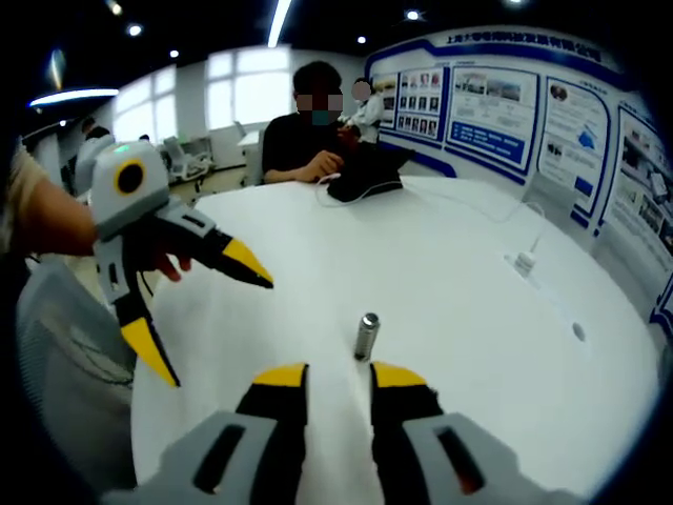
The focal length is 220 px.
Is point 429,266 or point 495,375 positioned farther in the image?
point 429,266

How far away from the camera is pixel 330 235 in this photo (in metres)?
0.370

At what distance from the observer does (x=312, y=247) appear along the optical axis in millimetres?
336

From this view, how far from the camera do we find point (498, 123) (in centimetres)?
145.6

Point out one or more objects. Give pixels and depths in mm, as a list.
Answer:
- pin [365,336]: 170 mm
- table [305,237]: 360 mm

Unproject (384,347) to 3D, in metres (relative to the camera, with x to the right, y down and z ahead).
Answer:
(0.043, 0.085, 0.202)

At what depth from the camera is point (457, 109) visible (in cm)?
187.6

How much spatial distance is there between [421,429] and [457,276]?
291 mm

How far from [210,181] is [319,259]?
13.705 ft

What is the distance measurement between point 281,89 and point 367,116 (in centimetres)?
256.5

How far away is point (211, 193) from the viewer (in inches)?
110.60

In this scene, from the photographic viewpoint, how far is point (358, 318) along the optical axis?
0.232 meters

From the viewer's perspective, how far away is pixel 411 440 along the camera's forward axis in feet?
0.139

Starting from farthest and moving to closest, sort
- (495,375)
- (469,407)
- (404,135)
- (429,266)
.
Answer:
(404,135) → (429,266) → (495,375) → (469,407)

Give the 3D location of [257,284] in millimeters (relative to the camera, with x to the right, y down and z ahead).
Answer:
(-64, 19, 162)

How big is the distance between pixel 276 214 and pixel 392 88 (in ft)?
12.562

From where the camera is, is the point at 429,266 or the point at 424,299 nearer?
the point at 424,299

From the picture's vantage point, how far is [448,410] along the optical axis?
5.69 inches
